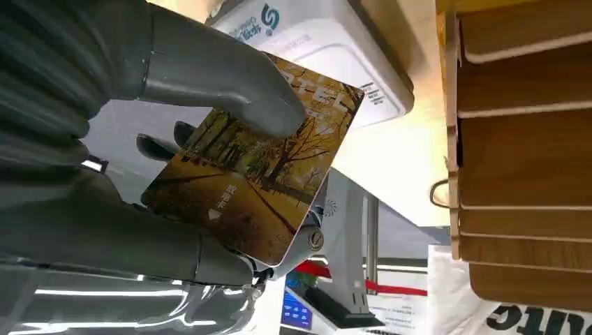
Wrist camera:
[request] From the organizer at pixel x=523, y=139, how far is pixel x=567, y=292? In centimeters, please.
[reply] roughly 9.8 cm
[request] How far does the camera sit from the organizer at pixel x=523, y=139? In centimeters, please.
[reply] roughly 15.2 cm
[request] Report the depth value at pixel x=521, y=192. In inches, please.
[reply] roughly 5.6 in
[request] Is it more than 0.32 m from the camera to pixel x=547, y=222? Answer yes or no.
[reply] no
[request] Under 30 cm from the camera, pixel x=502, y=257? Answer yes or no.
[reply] yes
